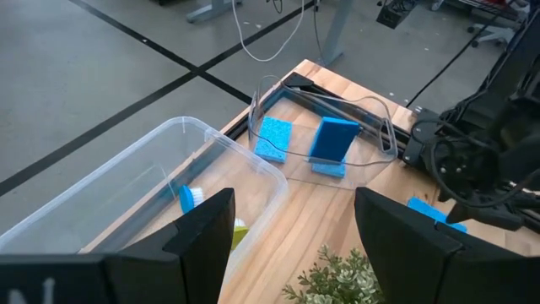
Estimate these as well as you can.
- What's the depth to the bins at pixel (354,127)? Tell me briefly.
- Close to 45.4 centimeters.
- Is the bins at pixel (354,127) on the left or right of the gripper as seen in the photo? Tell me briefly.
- Right, judging by the image.
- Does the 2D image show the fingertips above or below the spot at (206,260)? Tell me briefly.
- The fingertips appear above the spot at (206,260) in the 2D image.
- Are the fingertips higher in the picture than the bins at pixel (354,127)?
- No.
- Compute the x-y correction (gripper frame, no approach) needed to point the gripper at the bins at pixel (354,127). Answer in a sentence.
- Move the gripper 12.6 centimeters to the right and 5.7 centimeters down.
